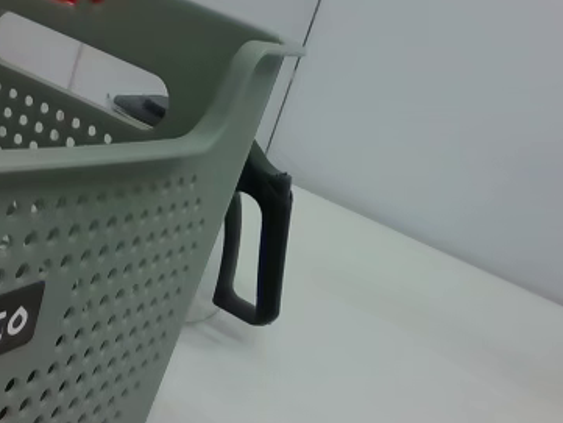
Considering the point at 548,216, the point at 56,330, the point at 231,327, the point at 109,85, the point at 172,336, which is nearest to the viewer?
the point at 56,330

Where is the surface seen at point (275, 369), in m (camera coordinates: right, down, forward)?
(-0.004, 0.095, 0.570)

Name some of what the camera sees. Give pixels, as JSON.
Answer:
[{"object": "black handle", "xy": [254, 253]}]

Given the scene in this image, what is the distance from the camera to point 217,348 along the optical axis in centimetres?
56.7

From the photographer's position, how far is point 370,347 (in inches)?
25.93

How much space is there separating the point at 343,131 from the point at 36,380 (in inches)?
29.43

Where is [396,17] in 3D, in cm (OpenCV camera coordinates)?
(11.6, -19.7, 98.2)

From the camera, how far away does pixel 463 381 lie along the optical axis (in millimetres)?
659

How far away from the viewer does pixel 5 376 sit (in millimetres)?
283

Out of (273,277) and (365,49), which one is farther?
(365,49)

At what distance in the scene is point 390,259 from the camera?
895mm

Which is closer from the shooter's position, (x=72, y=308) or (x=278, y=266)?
(x=72, y=308)

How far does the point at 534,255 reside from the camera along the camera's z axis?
0.953 meters

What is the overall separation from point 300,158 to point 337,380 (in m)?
0.488

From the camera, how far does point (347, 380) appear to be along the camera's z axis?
0.591 metres

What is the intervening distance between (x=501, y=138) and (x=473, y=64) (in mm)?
77

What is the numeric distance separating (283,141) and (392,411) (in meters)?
0.524

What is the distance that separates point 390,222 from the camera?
1011 mm
